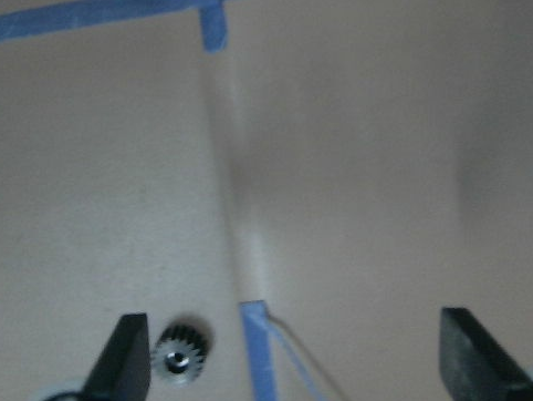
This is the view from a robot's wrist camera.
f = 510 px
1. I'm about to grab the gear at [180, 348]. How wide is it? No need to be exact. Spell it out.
Twenty-one millimetres.
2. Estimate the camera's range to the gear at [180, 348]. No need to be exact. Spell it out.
Two hundred fifteen millimetres.
